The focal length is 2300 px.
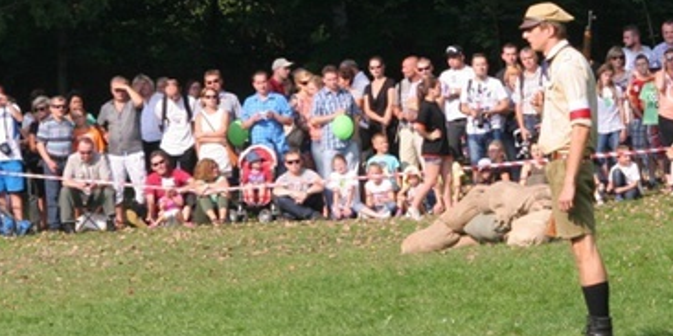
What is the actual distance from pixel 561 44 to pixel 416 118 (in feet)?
38.2

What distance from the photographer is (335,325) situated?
17.1 m

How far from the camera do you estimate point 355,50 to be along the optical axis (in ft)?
131

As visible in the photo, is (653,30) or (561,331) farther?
(653,30)

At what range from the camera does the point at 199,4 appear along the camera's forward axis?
4408 centimetres

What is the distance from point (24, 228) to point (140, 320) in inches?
350

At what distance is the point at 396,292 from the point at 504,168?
7705 mm

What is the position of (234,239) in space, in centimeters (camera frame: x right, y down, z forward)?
(-105, 74, 2362)

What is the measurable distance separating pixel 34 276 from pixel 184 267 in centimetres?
143

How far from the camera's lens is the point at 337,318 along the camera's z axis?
17.4 metres

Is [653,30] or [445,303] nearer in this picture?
[445,303]

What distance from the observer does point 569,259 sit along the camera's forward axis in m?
18.9

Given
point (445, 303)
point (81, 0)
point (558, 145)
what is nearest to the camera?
point (558, 145)

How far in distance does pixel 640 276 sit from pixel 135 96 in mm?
10998

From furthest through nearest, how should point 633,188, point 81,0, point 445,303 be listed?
point 81,0 → point 633,188 → point 445,303

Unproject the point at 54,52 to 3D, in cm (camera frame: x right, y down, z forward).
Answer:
(-508, -209, 4129)

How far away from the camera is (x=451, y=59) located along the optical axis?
26.8 meters

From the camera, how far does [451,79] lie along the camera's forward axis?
26.6 meters

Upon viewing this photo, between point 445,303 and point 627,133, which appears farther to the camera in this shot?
point 627,133

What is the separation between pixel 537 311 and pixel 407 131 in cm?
940

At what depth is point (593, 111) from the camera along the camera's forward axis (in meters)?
14.0

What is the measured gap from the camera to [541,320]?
1636 cm

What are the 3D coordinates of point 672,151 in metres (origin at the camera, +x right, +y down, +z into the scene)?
(3.65, -0.18, 25.13)
